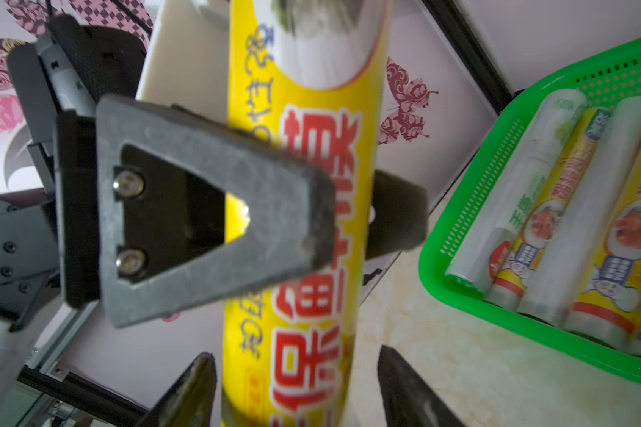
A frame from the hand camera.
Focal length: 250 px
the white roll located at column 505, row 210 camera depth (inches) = 12.6
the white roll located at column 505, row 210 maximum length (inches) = 11.9
